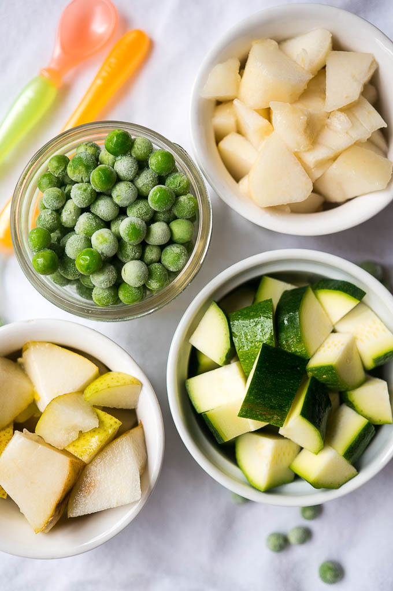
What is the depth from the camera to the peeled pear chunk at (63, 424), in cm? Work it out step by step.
Edge pixels: (37, 436), (88, 403)
True size across the view ≈ 2.1 cm
Size in the image = √((88 - 37)² + (436 - 403)²) = 61 px
Focal length ≈ 1100 px
Depth = focal length × true size / size in the image = 1100 × 2.1 / 61 = 37.9 cm
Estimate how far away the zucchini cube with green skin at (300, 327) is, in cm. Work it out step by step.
Edge pixels: (306, 285), (306, 359)
True size across the view ≈ 2.6 cm
Size in the image = 359 - 285 = 74 px
Depth = focal length × true size / size in the image = 1100 × 2.6 / 74 = 38.6 cm
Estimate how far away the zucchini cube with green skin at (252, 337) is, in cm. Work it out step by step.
Edge pixels: (248, 306), (247, 377)
True size across the view ≈ 2.5 cm
Size in the image = √((248 - 247)² + (377 - 306)²) = 71 px
Depth = focal length × true size / size in the image = 1100 × 2.5 / 71 = 38.7 cm
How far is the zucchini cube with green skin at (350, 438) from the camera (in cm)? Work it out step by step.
Edge pixels: (330, 420), (367, 447)
True size across the view ≈ 1.6 cm
Size in the image = √((367 - 330)² + (447 - 420)²) = 46 px
Depth = focal length × true size / size in the image = 1100 × 1.6 / 46 = 38.3 cm
